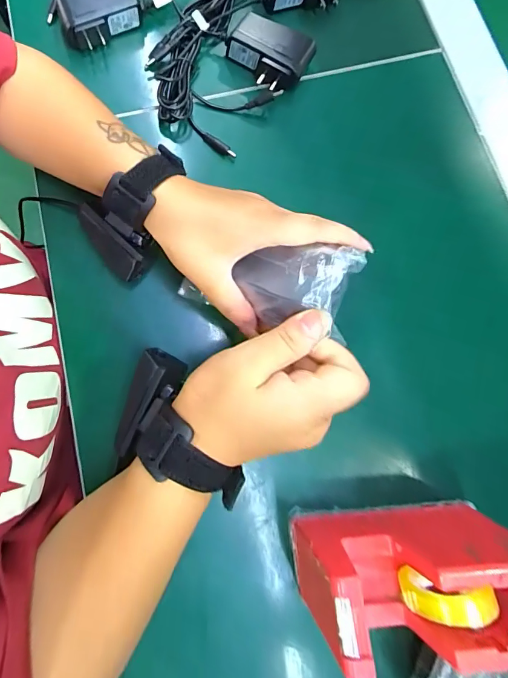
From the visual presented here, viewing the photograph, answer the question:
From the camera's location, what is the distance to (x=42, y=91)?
22.4 cm

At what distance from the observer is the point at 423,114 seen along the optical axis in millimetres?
369

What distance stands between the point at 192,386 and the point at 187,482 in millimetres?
52

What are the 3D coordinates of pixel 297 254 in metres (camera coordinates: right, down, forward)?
(0.025, -0.056, 0.251)

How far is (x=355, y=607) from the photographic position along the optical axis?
270 mm

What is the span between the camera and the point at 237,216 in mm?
241

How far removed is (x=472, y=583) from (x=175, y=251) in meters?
0.245

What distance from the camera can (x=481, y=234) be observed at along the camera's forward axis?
1.251 feet

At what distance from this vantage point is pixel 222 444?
237 millimetres

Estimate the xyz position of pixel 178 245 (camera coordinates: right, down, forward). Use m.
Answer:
(-0.051, -0.063, 0.249)

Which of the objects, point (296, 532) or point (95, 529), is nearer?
point (95, 529)

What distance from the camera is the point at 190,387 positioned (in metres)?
0.233

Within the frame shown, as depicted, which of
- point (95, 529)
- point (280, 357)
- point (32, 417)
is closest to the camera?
point (280, 357)

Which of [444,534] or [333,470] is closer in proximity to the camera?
[444,534]

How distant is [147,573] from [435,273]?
32.9 centimetres

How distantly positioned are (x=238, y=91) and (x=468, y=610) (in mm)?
384

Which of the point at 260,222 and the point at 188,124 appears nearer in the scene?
the point at 260,222

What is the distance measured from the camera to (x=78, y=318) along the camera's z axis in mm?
299

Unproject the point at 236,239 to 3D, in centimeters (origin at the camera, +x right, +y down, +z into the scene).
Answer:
(-1.3, -6.5, 24.4)

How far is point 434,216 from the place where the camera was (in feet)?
1.270

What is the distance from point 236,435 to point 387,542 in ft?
0.466

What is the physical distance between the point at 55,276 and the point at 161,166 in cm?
13.1

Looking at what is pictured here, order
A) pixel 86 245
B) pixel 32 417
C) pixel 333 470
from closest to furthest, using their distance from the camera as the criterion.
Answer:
pixel 32 417 < pixel 86 245 < pixel 333 470
